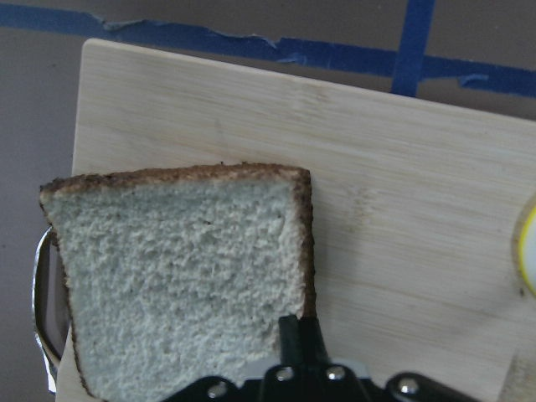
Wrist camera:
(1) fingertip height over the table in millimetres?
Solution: 20 mm
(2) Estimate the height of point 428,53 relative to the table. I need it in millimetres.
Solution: 0 mm
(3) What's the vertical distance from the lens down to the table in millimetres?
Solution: 165 mm
